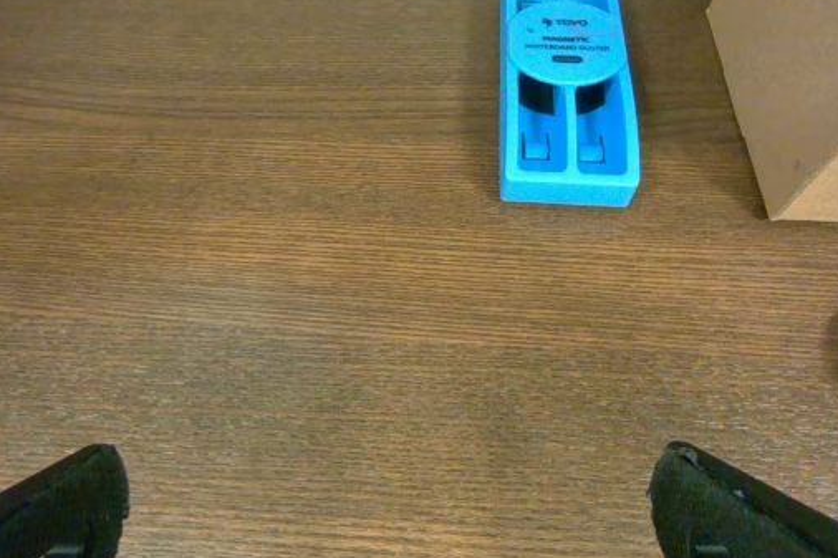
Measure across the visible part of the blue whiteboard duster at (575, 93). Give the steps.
Physical size ~ 5.5 cm
Endpoints: (500, 93), (633, 93)
Apparent size = 633 - 500 = 133 px
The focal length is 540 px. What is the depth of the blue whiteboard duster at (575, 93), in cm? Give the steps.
Distance from the camera = focal length * physical size / apparent size = 540 * 5.5 / 133 = 22.3 cm
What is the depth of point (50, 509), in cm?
7.5
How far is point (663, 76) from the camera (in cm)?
26.0
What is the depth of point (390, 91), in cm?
26.4
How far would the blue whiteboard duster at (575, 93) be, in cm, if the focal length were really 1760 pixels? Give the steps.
Distance from the camera = focal length * physical size / apparent size = 1760 * 5.5 / 133 = 72.8 cm
